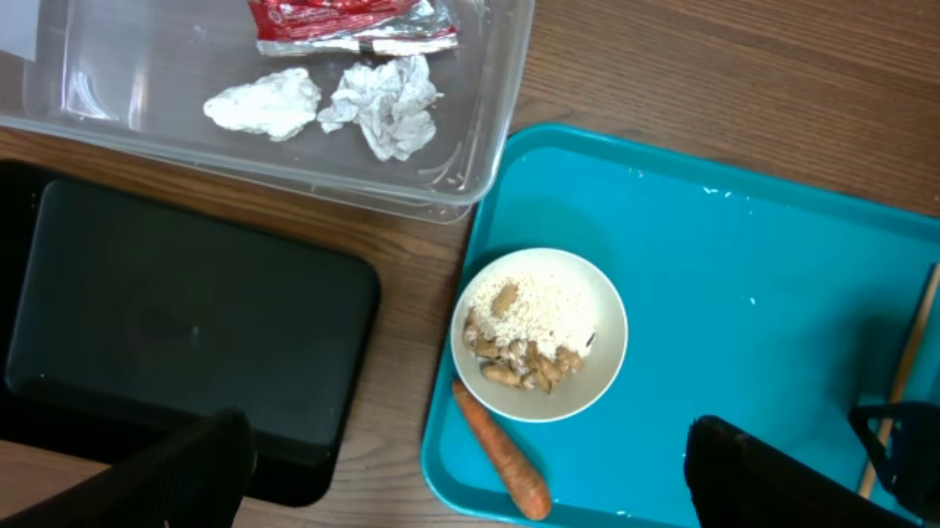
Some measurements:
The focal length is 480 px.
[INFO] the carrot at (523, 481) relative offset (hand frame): Right: 0.039m, down: 0.227m, forward: 0.175m.
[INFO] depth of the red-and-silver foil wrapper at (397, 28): 0.304m.
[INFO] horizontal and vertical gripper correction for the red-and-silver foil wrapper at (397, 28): Left: 0.047m, up: 0.075m.
